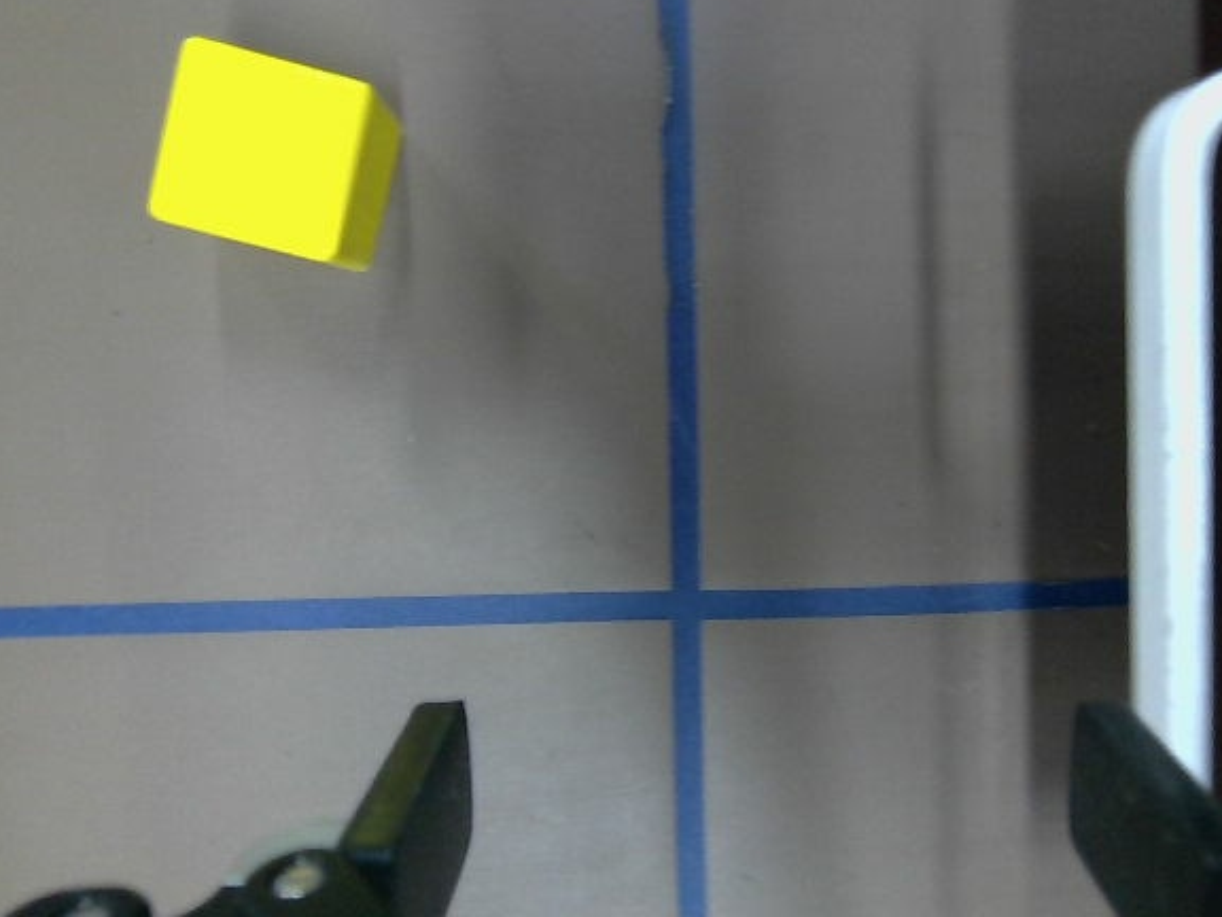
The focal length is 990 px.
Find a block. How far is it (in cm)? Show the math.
Location: (276, 153)
Edge pixels: (164, 125), (389, 181)
Size in pixels = √((389 - 164)² + (181 - 125)²) = 232 px
Actual size ≈ 6.2 cm
Depth = focal length · actual size / size in pixels = 990 · 6.2 / 232 = 26.5 cm
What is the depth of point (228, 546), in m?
0.31
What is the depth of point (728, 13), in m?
0.31
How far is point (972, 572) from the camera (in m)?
0.34
